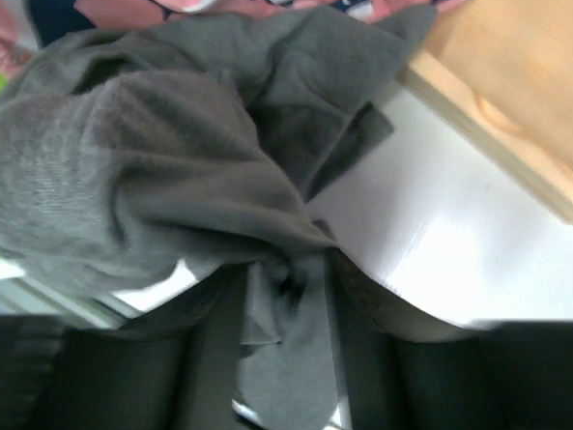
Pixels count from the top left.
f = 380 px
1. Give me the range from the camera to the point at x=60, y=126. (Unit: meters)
Somewhere near 0.132 meters.
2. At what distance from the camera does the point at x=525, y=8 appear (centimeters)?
Roughly 29.6 centimeters from the viewpoint.
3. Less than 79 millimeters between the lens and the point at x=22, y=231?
no
